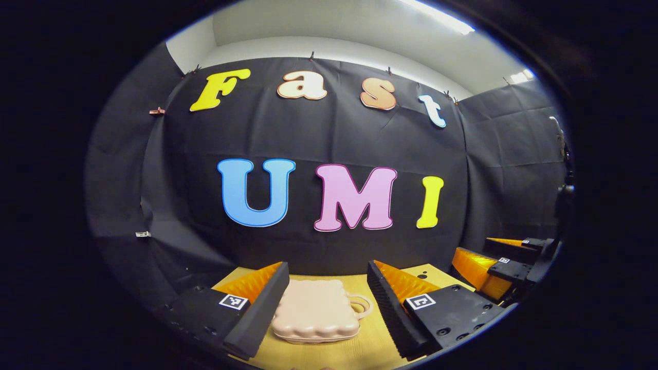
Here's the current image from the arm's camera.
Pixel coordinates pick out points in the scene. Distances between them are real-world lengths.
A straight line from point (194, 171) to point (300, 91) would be 67.7 centimetres long.
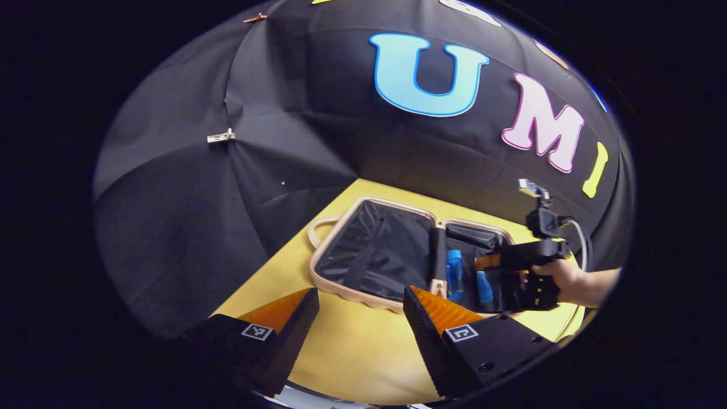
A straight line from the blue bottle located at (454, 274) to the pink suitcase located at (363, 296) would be 21.9 centimetres long.
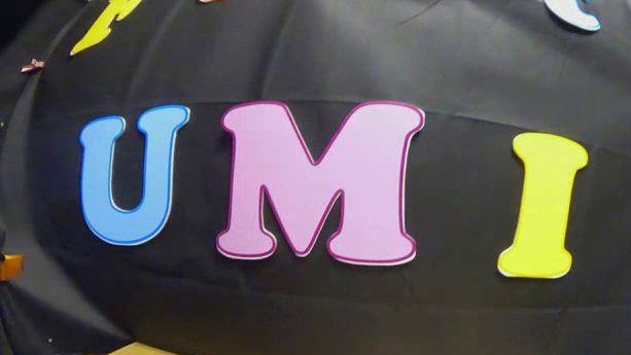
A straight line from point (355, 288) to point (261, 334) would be 23.7 centimetres long.
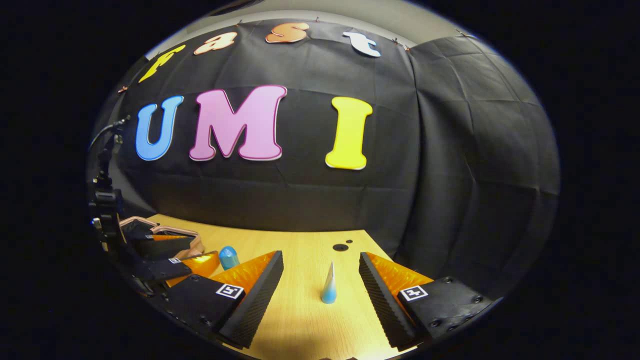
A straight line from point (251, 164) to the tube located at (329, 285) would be 47.3 centimetres long.
